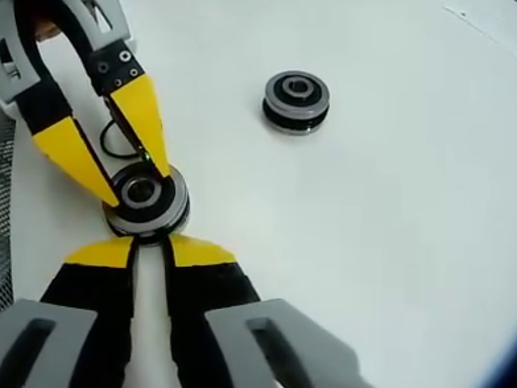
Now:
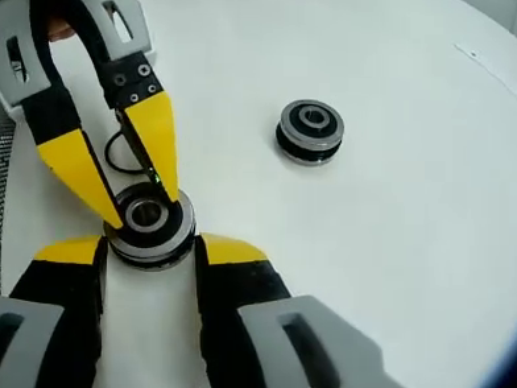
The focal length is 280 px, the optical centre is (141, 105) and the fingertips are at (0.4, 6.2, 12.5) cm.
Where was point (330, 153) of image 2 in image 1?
[318, 121]
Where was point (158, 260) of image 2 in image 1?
[154, 234]
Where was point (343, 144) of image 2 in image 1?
[330, 111]
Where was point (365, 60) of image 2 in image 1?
[350, 27]
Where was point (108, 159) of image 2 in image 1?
[103, 146]
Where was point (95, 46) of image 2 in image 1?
[79, 40]
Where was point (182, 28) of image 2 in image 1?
[167, 14]
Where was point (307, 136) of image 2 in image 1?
[292, 106]
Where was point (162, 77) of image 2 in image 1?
[144, 61]
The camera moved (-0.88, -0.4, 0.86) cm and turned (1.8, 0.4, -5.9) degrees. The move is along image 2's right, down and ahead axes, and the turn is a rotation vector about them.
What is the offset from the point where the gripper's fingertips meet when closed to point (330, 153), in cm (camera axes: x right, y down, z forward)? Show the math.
Same point in image 1: (318, 121)
Lens distortion: too large to triangulate
Estimated depth ≈ 13.3 cm
Right of the camera ≈ 10.9 cm
Down from the camera ≈ 2.8 cm
Offset = (right, down, depth) − fingertips = (10.9, 2.8, 13.3) − (0.4, 6.2, 12.5) = (10.5, -3.4, 0.8) cm
Between the fingers? no
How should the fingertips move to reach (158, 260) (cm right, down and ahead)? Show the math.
Same point in image 1: (154, 234)
Lens distortion: too large to triangulate
Estimated depth ≈ 10.7 cm
Right of the camera ≈ 0.7 cm
Down from the camera ≈ 6.7 cm
Offset = (right, down, depth) − fingertips = (0.7, 6.7, 10.7) − (0.4, 6.2, 12.5) = (0.3, 0.5, -1.8) cm
Between the fingers? yes
